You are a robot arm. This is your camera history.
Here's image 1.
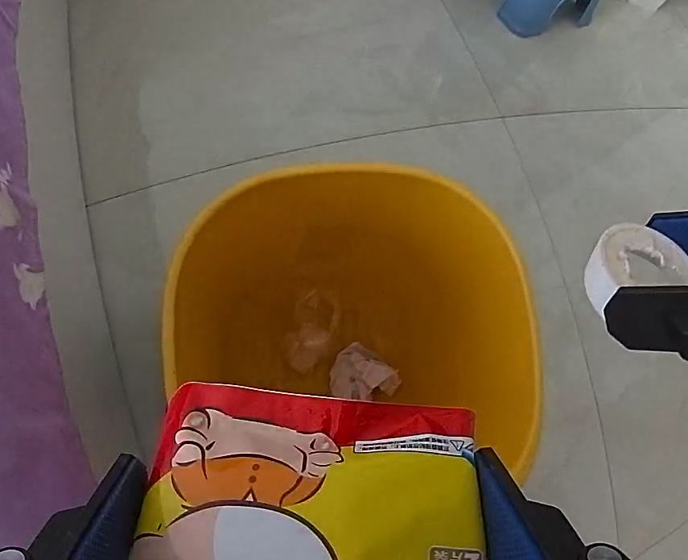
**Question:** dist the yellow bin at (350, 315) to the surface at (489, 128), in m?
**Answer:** approximately 0.453 metres

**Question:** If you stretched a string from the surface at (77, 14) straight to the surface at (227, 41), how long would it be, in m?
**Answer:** approximately 0.284 metres

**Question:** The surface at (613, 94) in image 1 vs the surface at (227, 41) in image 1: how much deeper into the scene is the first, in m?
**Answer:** approximately 0.124 metres

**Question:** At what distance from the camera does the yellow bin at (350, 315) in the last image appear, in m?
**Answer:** approximately 0.475 metres

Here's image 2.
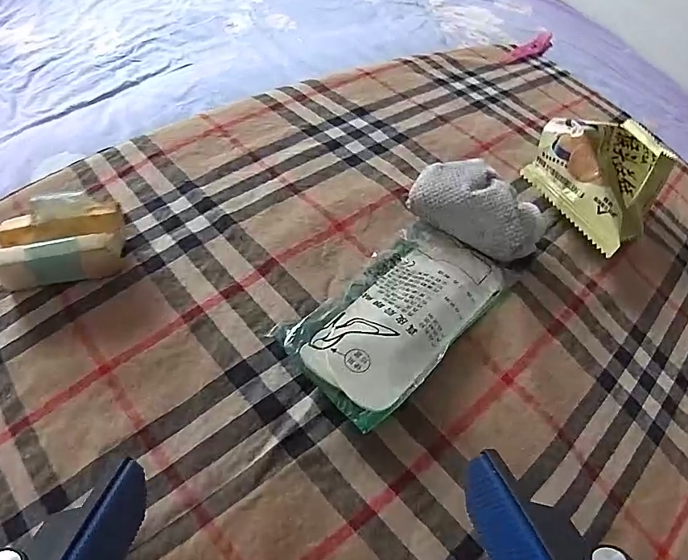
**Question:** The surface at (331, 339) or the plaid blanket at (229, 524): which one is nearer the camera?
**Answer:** the plaid blanket at (229, 524)

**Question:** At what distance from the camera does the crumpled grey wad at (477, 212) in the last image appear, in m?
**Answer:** approximately 0.178 metres

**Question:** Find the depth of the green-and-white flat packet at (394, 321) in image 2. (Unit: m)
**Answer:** approximately 0.150 metres

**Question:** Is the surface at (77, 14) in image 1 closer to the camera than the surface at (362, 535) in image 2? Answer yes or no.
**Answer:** no

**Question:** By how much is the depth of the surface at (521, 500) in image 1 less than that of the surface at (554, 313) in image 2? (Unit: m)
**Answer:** 0.091 metres

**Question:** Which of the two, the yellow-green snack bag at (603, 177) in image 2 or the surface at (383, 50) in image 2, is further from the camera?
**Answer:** the surface at (383, 50) in image 2

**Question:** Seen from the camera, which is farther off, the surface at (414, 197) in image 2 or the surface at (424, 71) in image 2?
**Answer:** the surface at (424, 71) in image 2

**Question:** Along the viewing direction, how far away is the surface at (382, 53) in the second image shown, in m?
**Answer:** approximately 0.793 metres

